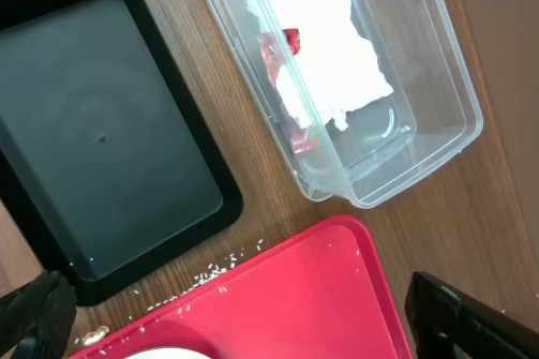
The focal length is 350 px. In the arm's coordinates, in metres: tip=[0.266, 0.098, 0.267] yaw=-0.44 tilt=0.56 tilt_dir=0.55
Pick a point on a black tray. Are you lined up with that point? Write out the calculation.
Black tray: pixel (45, 63)
Where the gripper would land: (152, 200)
Offset right in the image ≈ -0.101 m
Offset up in the image ≈ 0.132 m
Image right, in the arm's axes = (cos(yaw), sin(yaw)) = (cos(-0.44), sin(-0.44)) = (0.905, -0.426)
Image up, in the arm's axes = (-sin(yaw), cos(yaw)) = (0.426, 0.905)
Move = offset right * image right + offset up * image up = -0.101 * (0.905, -0.426) + 0.132 * (0.426, 0.905) = (-0.035, 0.162) m
Goal = tip + move = (0.266, 0.098) + (-0.035, 0.162) = (0.231, 0.260) m
Length of the move = sqrt((-0.035)^2 + 0.162^2) = 0.166 m
Lined up (within 0.02 m)? 0.166 >= 0.02, so no
